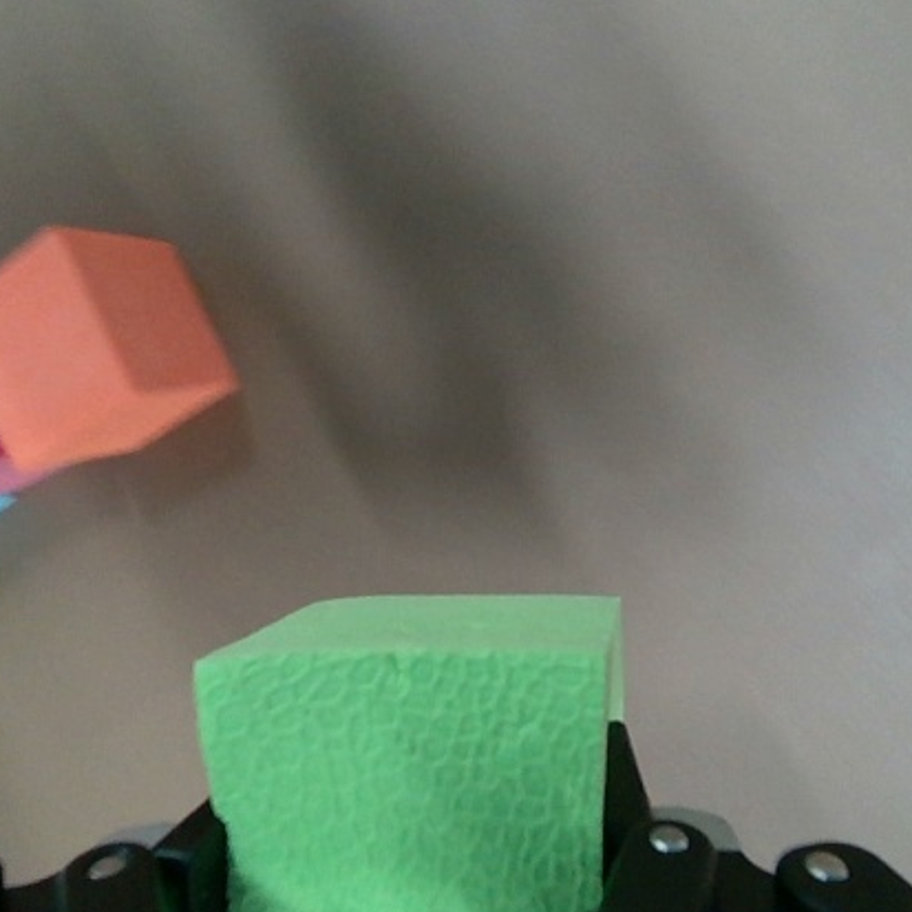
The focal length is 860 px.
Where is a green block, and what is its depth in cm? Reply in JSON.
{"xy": [405, 745], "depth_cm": 11.6}
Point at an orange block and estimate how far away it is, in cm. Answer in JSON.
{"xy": [87, 345], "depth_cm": 27.9}
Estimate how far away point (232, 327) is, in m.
0.329
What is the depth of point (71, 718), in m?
0.376
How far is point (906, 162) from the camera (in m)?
0.257
